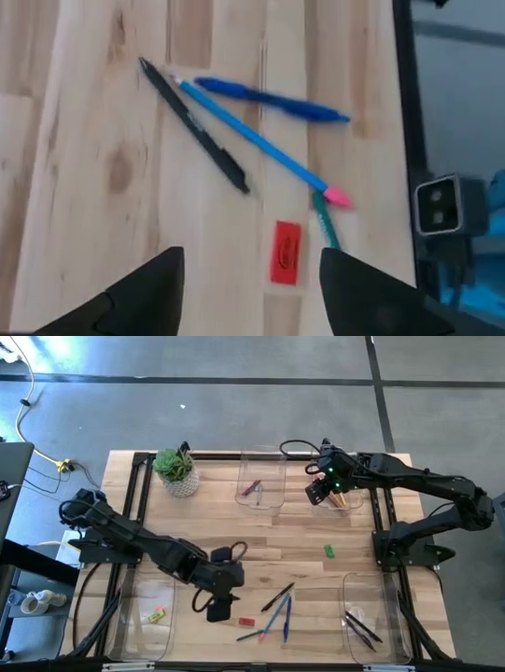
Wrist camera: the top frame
left-right and up-down from the tool axis to the blue pen located at x=274, y=101 (cm; positive means left and up): (-3.1, 3.2)
forward distance from the fingertips along the gripper's axis to the black pen located at x=196, y=124 (cm): 20.4
the black pen located at x=196, y=124 sideways distance from gripper (cm; use signs: + is left): 3.5
L/R of the red eraser located at x=287, y=253 w.r.t. gripper: right
the blue pen located at x=274, y=101 depth along approach from the gripper tips (cm): 22.8
gripper line to the black pen located at x=196, y=124, vertical (wrist cam) (cm; positive means up): 1.5
